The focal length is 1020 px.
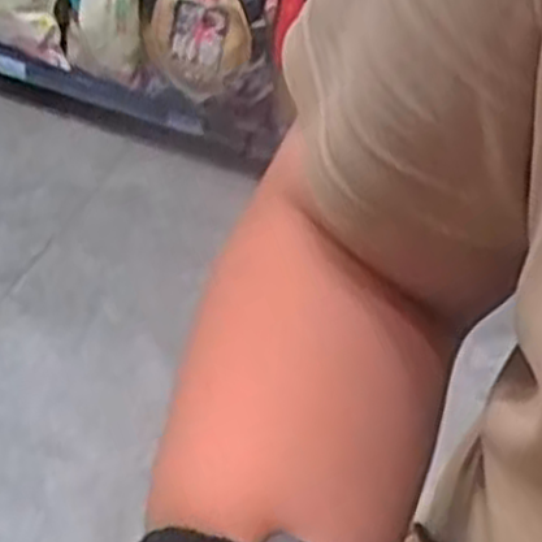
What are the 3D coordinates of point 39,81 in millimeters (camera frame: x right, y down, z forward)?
(-497, -405, 2236)

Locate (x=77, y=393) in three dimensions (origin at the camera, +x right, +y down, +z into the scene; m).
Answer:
(-0.344, 0.217, 1.801)

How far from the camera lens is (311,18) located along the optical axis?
0.383 m

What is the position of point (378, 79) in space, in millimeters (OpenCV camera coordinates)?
(34, -60, 330)

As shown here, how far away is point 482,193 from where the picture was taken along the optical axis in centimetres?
32.0

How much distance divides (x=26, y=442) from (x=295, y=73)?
1.456 metres

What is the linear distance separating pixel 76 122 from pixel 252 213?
190.5cm

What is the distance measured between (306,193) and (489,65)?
0.118 metres

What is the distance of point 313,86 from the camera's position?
0.376 metres

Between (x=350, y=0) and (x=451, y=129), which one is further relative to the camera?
(x=350, y=0)

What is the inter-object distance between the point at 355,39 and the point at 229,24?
1.525 metres

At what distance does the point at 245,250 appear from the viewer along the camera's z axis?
39.6 centimetres

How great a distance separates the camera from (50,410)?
5.803 ft

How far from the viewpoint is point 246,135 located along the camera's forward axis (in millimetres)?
2078

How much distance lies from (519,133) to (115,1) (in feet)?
5.497

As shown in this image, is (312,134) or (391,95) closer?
(391,95)

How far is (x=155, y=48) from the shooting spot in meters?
1.842

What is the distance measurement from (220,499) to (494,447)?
0.321 feet

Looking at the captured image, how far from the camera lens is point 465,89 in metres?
0.301

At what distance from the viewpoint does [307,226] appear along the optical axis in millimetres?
388

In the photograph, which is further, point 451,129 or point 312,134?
point 312,134
